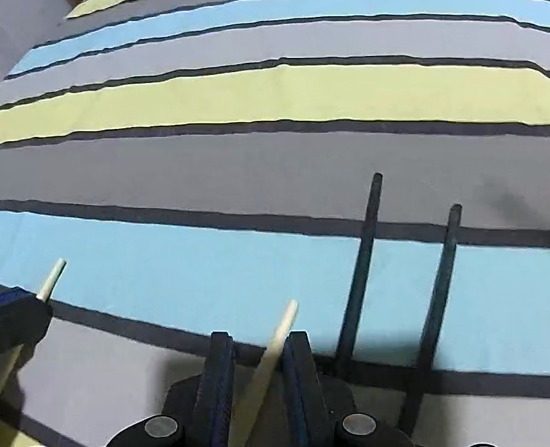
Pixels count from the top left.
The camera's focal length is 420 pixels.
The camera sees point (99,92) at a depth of 0.253 m.
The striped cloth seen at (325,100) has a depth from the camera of 0.191 m.
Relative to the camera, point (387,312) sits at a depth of 0.127 m.
